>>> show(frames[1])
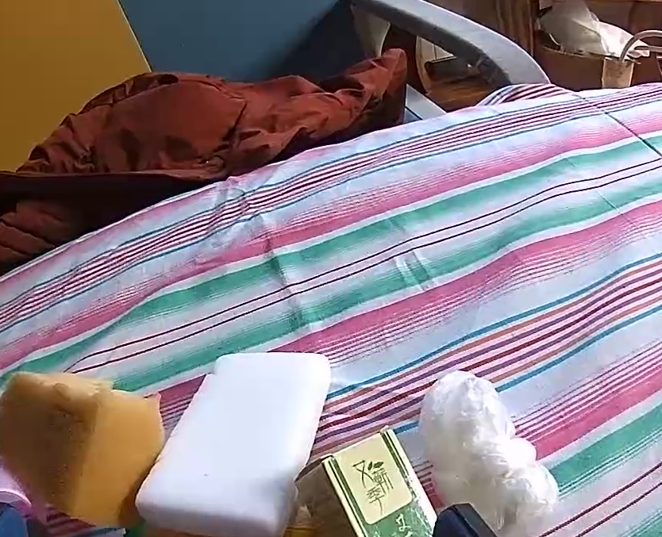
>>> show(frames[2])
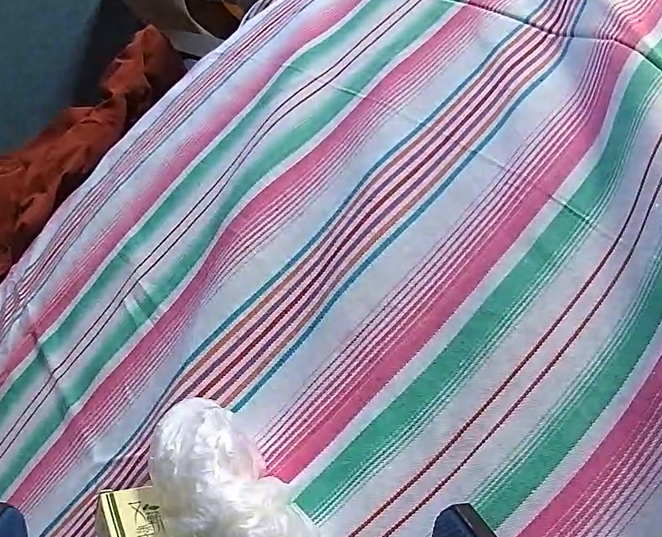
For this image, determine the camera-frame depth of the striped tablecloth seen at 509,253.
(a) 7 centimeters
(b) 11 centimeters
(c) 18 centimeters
(c)
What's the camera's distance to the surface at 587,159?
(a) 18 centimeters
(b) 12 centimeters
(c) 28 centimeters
(a)
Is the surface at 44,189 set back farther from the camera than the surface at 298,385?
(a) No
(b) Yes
(b)
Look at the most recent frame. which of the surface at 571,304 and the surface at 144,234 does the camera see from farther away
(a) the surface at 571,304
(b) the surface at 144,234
(b)
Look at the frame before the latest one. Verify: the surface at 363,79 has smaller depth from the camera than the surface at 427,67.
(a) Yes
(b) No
(a)
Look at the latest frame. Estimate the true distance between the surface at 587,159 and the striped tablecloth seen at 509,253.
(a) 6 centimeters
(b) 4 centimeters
(a)
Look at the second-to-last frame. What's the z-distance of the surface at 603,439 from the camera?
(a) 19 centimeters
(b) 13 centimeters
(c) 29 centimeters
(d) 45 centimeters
(a)
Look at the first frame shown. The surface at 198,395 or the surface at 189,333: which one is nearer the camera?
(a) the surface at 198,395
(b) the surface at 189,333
(a)
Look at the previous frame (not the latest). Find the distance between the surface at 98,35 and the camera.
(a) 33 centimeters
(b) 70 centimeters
(b)
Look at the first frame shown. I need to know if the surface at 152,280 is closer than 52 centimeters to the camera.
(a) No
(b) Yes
(b)
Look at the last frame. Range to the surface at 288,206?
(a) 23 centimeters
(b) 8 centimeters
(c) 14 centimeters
(a)
